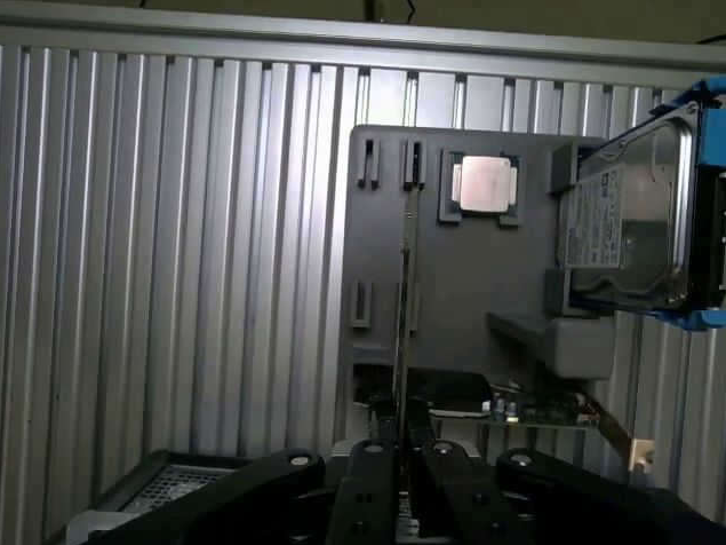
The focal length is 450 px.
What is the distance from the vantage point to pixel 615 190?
0.877 feet

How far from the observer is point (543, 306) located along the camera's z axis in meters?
0.354

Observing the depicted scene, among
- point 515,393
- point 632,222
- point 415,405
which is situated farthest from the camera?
point 515,393

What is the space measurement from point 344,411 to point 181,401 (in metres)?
0.134

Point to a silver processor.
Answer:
(487, 186)

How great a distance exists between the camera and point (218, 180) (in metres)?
0.366

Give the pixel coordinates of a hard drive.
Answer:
(625,222)

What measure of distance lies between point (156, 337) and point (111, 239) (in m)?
0.088

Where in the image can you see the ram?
(405, 286)

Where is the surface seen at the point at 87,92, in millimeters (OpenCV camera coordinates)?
(-226, -148, 367)

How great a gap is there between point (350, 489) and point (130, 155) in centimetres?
36.4

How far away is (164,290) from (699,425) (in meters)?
0.452

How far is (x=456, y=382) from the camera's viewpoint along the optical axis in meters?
0.310

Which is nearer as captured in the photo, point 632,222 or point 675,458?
point 632,222

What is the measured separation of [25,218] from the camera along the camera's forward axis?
1.203 ft

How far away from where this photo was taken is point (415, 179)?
340 mm

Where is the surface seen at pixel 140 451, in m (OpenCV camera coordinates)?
(-0.183, 0.147, 0.364)

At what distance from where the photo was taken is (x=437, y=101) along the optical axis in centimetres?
36.4

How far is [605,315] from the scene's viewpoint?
0.322 meters
